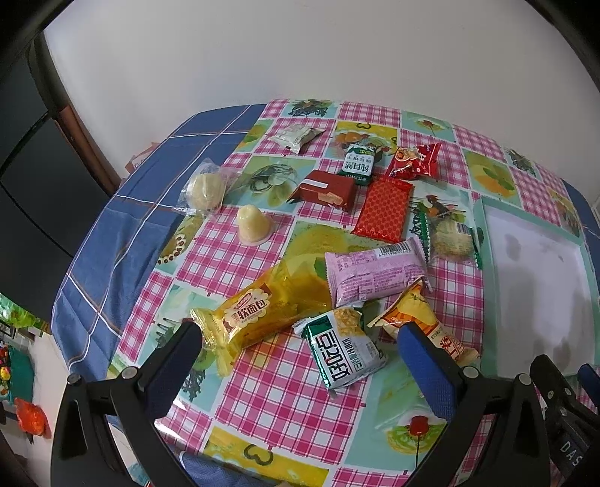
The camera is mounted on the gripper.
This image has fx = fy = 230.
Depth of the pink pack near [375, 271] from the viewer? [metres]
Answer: 0.200 m
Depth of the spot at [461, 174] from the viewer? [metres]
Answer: 0.291 m
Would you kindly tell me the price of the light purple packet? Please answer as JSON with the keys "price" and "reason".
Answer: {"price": null, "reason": "The price can't be told from the photo."}
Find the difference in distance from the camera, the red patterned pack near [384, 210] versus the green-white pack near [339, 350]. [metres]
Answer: 0.088 m
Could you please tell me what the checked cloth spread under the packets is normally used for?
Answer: Covering and protecting a table.
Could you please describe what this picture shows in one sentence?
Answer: An assortment of colourful packaged items is spread out on a table with a patterned cloth, next to a white tray with a pale green rim, with black gripper parts visible at the bottom of the view.
